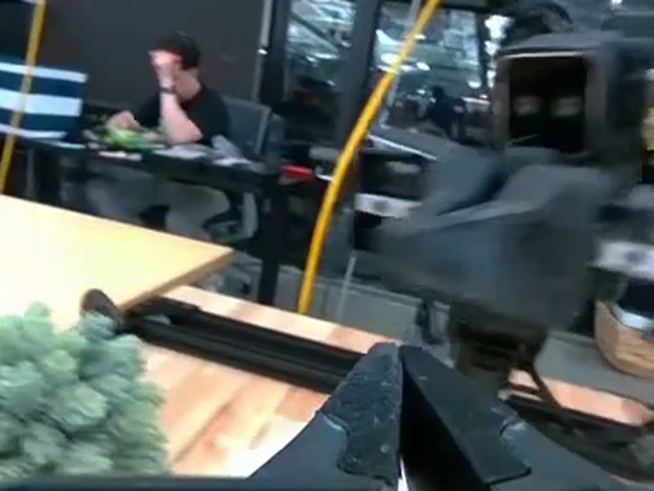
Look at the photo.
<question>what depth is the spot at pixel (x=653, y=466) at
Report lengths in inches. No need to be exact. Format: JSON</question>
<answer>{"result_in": 19}</answer>
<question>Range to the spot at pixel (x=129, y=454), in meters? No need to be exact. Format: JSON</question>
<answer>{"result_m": 0.28}</answer>
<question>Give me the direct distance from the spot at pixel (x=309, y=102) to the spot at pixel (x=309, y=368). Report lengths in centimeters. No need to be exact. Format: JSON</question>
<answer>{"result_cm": 262}</answer>
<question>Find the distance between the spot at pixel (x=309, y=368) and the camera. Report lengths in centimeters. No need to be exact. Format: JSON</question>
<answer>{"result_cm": 56}</answer>
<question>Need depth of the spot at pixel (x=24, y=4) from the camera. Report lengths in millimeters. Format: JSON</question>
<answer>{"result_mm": 2869}</answer>
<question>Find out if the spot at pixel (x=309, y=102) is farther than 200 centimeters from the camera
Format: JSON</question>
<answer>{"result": true}</answer>
